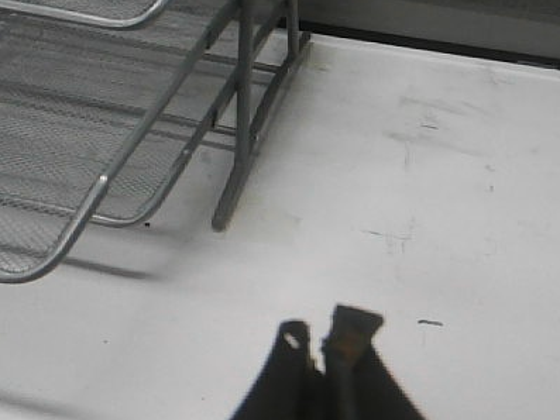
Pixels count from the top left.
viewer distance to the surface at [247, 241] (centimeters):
47
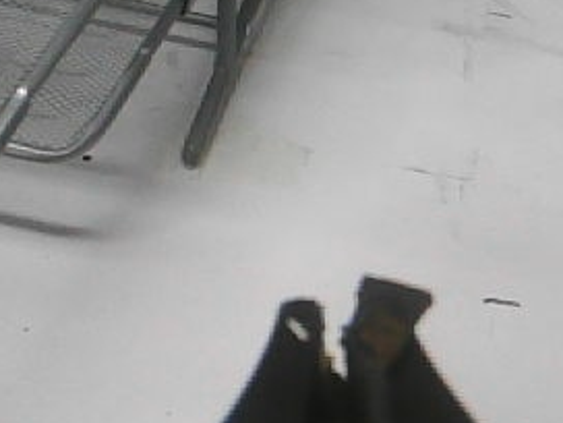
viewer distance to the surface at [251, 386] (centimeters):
9
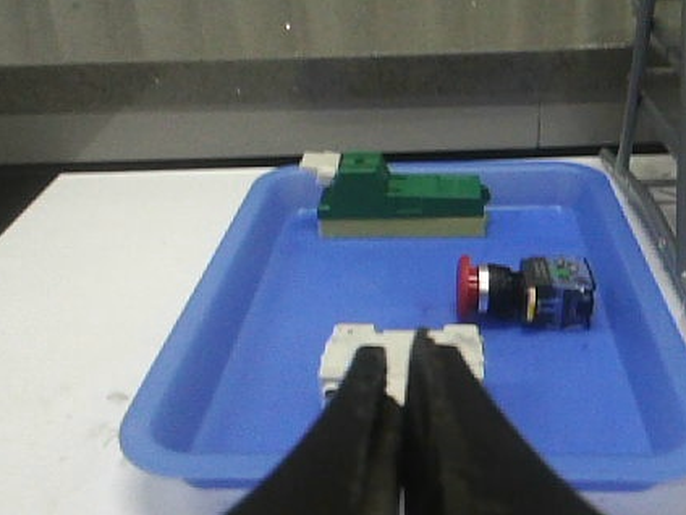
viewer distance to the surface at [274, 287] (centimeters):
51
